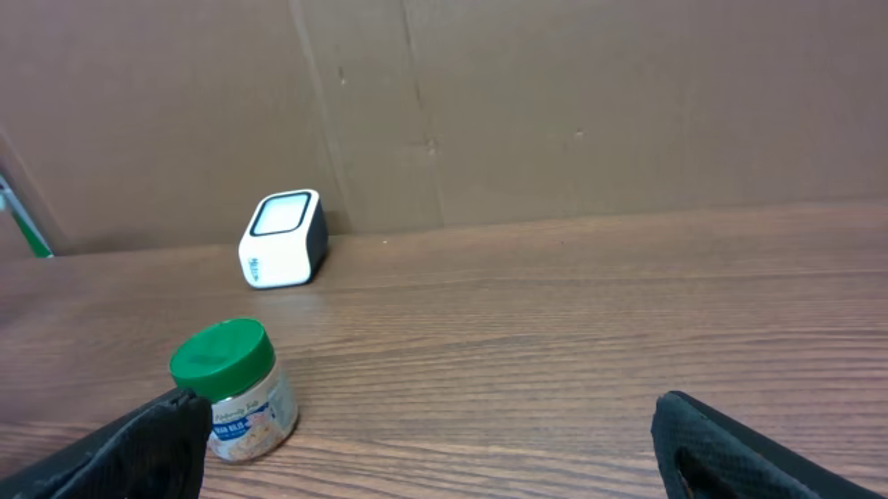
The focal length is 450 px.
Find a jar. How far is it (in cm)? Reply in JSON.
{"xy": [224, 365], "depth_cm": 29.6}
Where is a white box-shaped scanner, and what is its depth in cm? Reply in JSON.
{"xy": [282, 248], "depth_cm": 54.9}
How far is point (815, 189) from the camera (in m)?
0.530
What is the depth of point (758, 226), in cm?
50.5
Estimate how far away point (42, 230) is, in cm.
87.2
